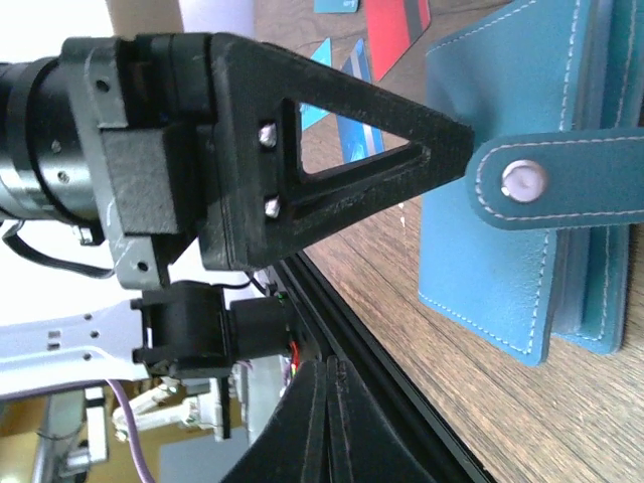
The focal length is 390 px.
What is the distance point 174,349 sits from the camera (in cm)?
33.8

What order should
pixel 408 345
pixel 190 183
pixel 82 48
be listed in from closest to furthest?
pixel 82 48 → pixel 190 183 → pixel 408 345

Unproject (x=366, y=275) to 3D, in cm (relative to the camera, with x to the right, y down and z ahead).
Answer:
(3.1, 2.2, 26.0)

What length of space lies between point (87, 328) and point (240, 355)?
0.452 ft

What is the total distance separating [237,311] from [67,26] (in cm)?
45.3

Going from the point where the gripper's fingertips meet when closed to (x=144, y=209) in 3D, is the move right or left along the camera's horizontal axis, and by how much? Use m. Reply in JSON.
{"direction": "left", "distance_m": 0.046}

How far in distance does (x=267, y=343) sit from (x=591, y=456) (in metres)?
0.304

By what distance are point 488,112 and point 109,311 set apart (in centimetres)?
34.1

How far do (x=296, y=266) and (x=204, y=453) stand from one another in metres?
4.072

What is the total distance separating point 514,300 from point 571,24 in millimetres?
75

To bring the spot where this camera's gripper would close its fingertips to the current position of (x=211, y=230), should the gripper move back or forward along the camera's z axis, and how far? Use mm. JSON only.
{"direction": "forward", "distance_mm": 19}

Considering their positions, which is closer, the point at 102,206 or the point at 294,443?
the point at 294,443

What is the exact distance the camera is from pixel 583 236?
0.111 meters

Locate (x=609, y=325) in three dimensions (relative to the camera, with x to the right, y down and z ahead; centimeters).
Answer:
(8.1, 2.4, 10.9)

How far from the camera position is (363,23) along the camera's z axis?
0.238 metres

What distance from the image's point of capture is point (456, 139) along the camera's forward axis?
0.118 metres

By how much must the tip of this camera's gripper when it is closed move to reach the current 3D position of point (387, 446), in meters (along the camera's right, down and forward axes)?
(0.008, -0.004, -0.038)

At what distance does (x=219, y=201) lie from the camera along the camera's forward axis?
111 millimetres

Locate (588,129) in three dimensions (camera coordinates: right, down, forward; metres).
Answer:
(0.071, -0.030, 0.103)

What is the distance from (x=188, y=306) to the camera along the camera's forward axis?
14.20 inches

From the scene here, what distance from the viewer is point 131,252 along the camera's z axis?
0.103 meters

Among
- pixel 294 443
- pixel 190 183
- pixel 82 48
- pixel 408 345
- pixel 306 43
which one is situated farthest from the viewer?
pixel 306 43

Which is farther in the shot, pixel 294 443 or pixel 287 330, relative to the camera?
pixel 287 330

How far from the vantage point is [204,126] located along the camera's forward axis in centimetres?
10.4

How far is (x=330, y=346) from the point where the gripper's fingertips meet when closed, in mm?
239

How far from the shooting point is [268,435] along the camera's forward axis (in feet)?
0.197

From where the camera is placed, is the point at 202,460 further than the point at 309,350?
Yes
